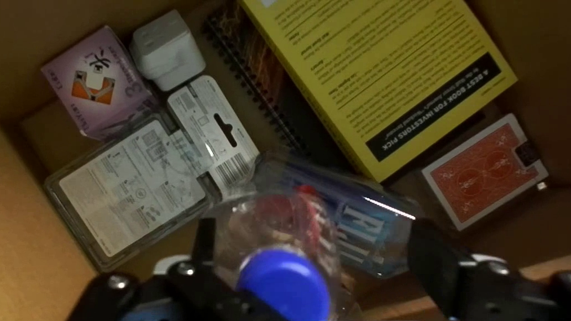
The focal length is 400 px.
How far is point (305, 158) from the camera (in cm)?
32.6
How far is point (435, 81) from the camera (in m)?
0.33
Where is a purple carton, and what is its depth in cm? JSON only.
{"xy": [98, 83], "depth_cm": 31.0}
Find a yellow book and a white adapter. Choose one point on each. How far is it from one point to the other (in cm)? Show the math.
Yellow book: at (378, 71), depth ~ 32.9 cm
White adapter: at (168, 50), depth ~ 31.3 cm
Gap across the image ~ 16.8 cm
Depth gap = 32.9 - 31.3 = 1.6 cm
Straight-line distance = sqrt(gap across the image**2 + depth gap**2) = sqrt(16.8**2 + 1.6**2) = 16.9 cm
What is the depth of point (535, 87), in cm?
31.4
